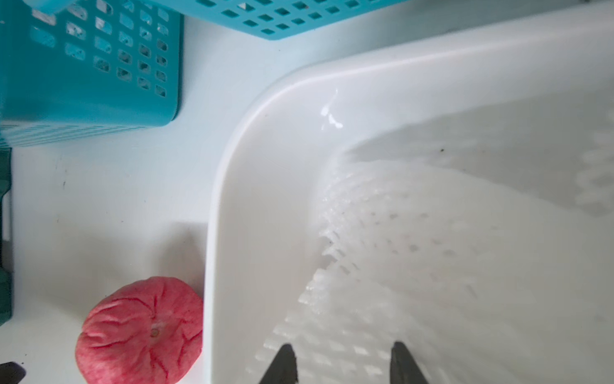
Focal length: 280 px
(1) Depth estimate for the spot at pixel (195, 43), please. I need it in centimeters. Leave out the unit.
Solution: 21.9
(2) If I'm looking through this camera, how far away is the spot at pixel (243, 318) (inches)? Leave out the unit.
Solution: 4.9
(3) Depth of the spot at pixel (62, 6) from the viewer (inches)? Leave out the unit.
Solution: 4.4
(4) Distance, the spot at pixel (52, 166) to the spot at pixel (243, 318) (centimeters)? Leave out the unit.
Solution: 33.8
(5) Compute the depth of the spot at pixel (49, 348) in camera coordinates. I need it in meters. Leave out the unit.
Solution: 0.331
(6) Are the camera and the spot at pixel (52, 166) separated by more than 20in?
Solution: No
